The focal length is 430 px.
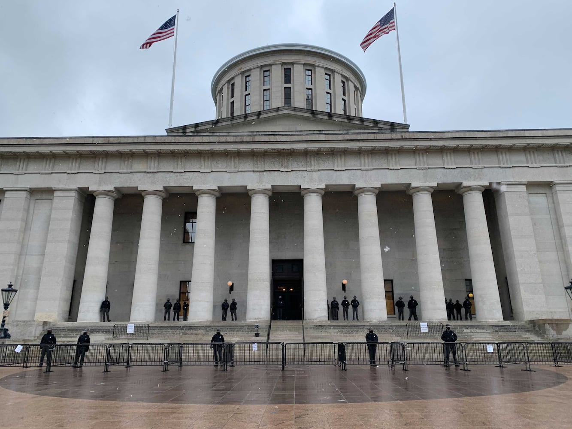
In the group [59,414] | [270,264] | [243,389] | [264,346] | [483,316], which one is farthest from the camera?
[270,264]

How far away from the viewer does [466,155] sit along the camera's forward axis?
1201 inches

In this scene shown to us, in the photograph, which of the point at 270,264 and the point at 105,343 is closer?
the point at 105,343

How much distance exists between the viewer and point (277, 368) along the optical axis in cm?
1678

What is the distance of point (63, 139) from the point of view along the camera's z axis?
31297 millimetres

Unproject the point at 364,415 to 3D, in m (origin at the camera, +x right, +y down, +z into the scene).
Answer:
(1.49, 3.81, 8.13)

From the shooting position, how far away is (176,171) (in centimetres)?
3073

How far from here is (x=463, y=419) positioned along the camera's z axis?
25.3 feet

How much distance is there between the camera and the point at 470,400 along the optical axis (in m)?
9.58

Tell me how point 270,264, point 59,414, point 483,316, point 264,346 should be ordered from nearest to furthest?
point 59,414
point 264,346
point 483,316
point 270,264

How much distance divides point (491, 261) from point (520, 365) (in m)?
12.2

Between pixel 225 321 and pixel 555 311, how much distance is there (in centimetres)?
2158

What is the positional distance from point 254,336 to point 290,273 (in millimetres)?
10494

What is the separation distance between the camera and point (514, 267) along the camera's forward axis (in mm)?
28125

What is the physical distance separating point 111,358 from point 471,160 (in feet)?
85.0

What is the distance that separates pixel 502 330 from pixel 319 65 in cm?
3426

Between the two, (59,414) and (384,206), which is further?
(384,206)

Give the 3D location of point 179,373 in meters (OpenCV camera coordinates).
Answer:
(-3.82, 5.69, 15.30)

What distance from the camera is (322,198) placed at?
1385 inches

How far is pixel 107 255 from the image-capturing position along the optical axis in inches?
1165

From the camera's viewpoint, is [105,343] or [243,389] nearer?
[243,389]

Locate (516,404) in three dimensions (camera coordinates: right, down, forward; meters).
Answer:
(4.88, 4.02, 9.05)

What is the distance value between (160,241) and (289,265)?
34.7 ft
